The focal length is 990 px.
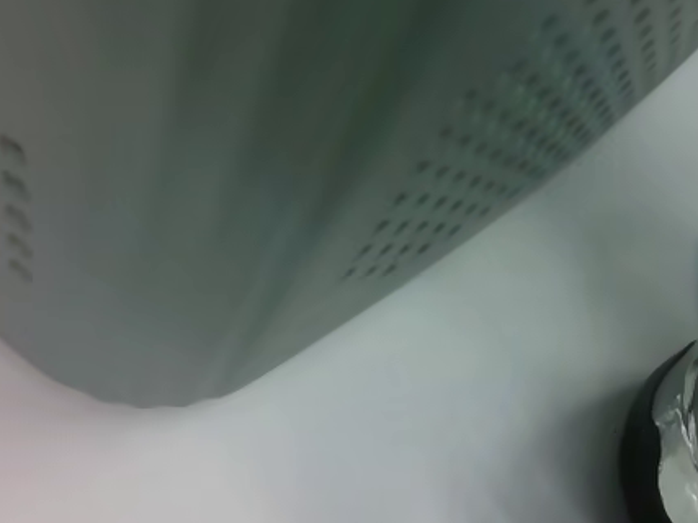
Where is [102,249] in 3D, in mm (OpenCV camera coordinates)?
(-38, -2, 156)

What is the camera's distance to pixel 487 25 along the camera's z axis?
127 millimetres

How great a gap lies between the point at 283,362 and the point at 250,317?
5.4cm

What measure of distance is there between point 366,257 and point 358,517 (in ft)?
0.23

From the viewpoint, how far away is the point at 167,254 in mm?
154

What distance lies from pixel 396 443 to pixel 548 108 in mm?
96

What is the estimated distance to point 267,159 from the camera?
13.4 centimetres

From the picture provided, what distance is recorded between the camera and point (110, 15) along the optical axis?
0.11 meters

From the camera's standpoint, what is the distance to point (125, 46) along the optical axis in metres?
0.12

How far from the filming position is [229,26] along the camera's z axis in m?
0.11

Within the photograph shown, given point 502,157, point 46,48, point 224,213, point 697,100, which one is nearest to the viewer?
point 46,48

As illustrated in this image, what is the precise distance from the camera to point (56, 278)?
17.4 cm

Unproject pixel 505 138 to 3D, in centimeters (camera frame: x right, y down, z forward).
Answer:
(3.0, -2.3, 18.6)

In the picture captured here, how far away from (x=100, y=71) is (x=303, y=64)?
24 millimetres

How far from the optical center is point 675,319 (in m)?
0.29

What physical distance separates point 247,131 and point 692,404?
14.7 cm

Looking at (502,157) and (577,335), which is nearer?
(502,157)

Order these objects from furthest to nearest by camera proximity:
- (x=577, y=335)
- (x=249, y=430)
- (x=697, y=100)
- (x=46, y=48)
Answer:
(x=697, y=100) > (x=577, y=335) > (x=249, y=430) > (x=46, y=48)

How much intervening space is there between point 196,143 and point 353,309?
0.12 m

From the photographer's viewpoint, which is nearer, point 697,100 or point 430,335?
point 430,335

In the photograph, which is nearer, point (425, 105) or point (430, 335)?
point (425, 105)

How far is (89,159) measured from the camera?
0.14m

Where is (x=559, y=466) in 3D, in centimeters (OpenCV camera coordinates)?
(5.4, 5.3, 25.4)
